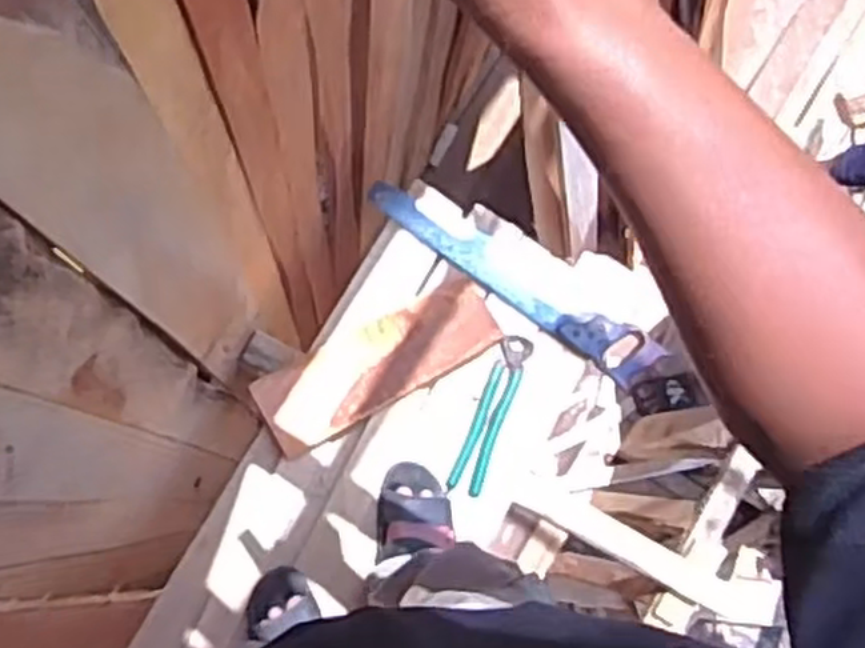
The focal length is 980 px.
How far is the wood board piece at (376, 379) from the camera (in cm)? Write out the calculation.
Edge pixels: (265, 426), (486, 302)
Physical span ≈ 37.4 cm
Apparent span = √((486 - 265)² + (426 - 302)²) = 253 px
Depth = focal length × physical span / apparent span = 980 × 37.4 / 253 = 144.9 cm
